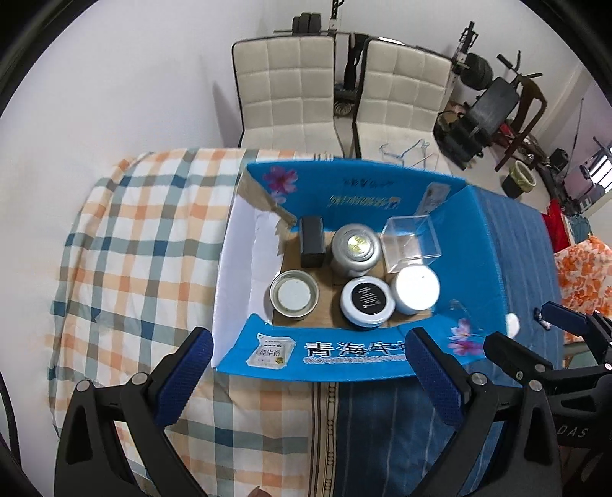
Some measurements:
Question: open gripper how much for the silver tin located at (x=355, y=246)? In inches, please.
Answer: roughly 2.6 in

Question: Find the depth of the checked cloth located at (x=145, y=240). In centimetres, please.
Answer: roughly 33.8 cm

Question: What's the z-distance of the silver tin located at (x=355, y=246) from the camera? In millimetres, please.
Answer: roughly 295 mm

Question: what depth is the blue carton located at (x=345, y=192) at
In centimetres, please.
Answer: roughly 30.9 cm

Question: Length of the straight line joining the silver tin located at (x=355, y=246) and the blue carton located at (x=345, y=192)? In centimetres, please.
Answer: roughly 7.6 cm

